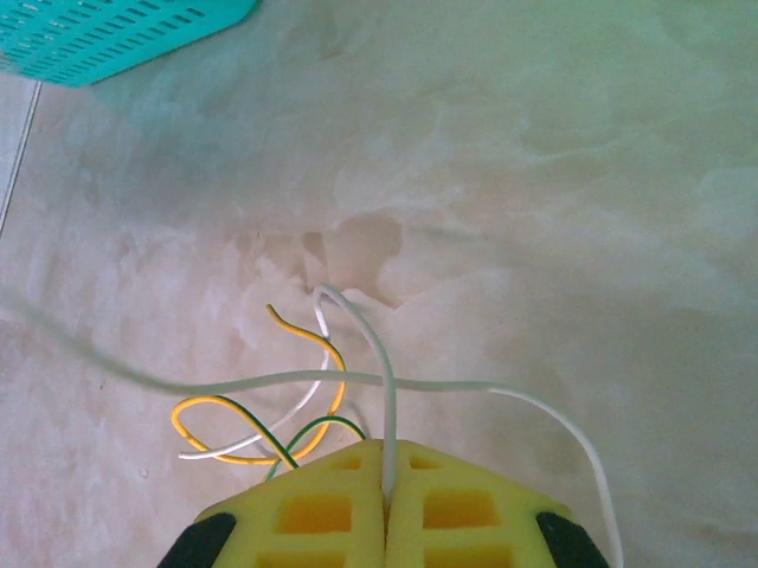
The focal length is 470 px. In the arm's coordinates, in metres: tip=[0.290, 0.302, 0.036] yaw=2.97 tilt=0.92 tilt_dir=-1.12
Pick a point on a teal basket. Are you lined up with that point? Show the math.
Teal basket: pixel (64, 42)
Spot straight below the gripper: (444, 454)
Offset right in the picture: about -0.173 m
Offset up in the picture: about 0.181 m
Picture right, in the arm's axes = (cos(yaw), sin(yaw)) = (cos(2.97), sin(2.97)) = (-0.985, 0.171)
Picture up, in the arm's axes = (-sin(yaw), cos(yaw)) = (-0.171, -0.985)
Move = offset right * picture right + offset up * picture up = -0.173 * (-0.985, 0.171) + 0.181 * (-0.171, -0.985) = (0.139, -0.208) m
New position = tip + move = (0.290, 0.302) + (0.139, -0.208) = (0.429, 0.094) m
Length of the move = sqrt(0.139^2 + (-0.208)^2) = 0.250 m
Lined up (within 0.02 m)? 0.250 >= 0.02, so no
